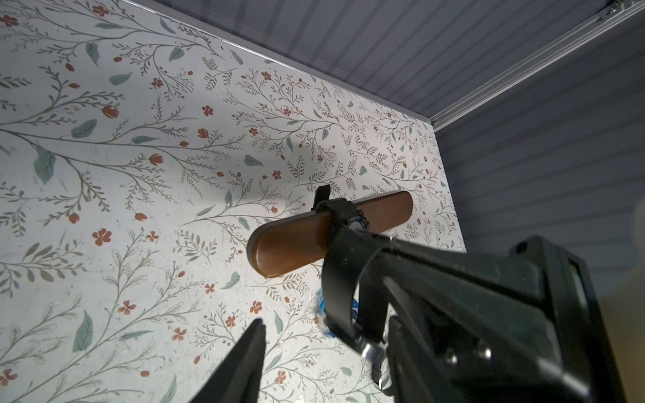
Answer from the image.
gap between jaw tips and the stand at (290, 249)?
0.115 m

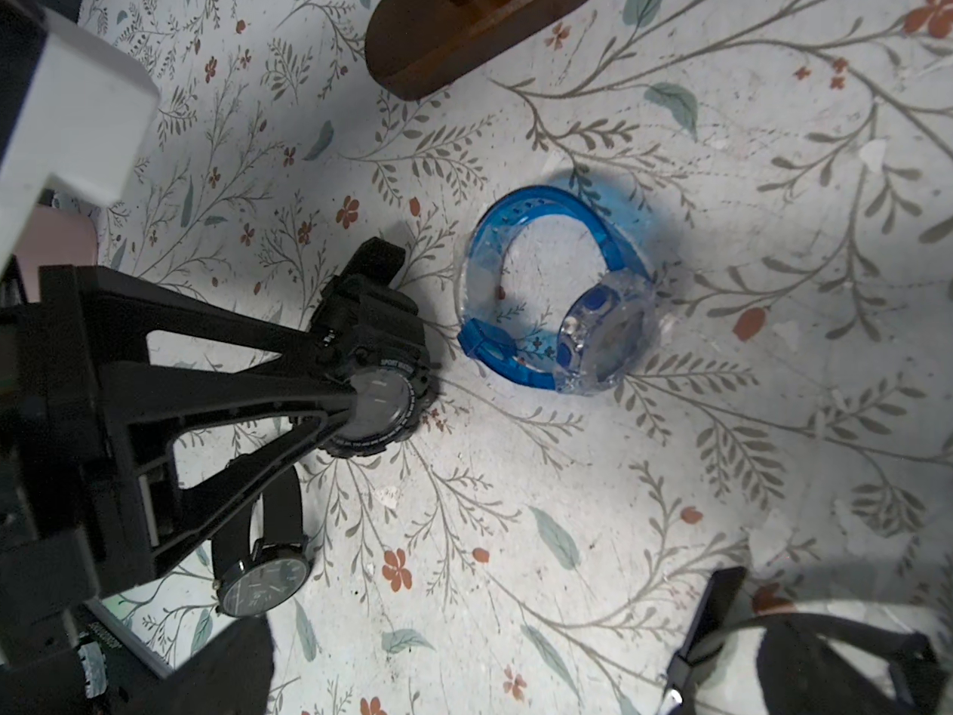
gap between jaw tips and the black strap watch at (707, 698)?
0.099 m

